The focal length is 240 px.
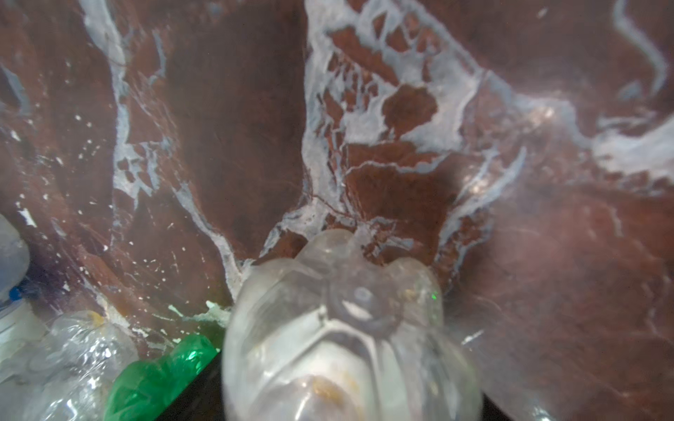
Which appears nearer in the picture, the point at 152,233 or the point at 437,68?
the point at 437,68

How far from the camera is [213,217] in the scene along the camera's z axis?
103 millimetres

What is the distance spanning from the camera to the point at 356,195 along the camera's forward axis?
0.273 ft

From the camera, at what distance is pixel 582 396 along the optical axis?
0.093 m

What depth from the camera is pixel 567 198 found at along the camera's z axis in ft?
0.222

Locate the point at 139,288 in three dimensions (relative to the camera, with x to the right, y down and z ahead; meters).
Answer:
(-0.111, 0.042, 0.140)

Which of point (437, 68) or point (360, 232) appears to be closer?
point (437, 68)

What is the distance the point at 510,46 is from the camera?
2.28 inches

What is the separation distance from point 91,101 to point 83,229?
0.243 feet

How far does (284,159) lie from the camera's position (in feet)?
0.277

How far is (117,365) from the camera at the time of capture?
129 millimetres

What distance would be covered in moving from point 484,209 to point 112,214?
0.537 ft

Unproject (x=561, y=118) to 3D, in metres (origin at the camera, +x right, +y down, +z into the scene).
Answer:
(0.060, -0.023, 0.061)

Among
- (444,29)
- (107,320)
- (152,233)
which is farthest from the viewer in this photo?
(107,320)

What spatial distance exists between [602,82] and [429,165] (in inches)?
1.60

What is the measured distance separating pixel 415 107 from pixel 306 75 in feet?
0.109

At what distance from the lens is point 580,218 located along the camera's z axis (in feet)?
0.225
